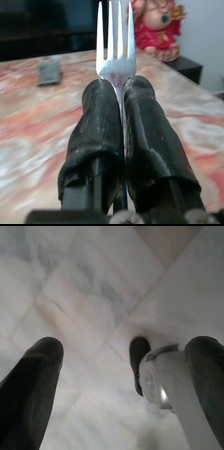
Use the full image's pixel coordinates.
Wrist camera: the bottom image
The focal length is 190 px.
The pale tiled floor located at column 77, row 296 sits sixty centimetres from the camera.
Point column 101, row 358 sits sixty-two centimetres from the camera.
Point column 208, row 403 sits eight centimetres from the camera.
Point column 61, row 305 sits sixty centimetres from the camera.
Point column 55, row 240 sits fifty-nine centimetres from the camera.
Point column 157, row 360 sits twenty-eight centimetres from the camera.
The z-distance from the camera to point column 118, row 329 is sixty centimetres.
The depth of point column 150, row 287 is fifty-eight centimetres.
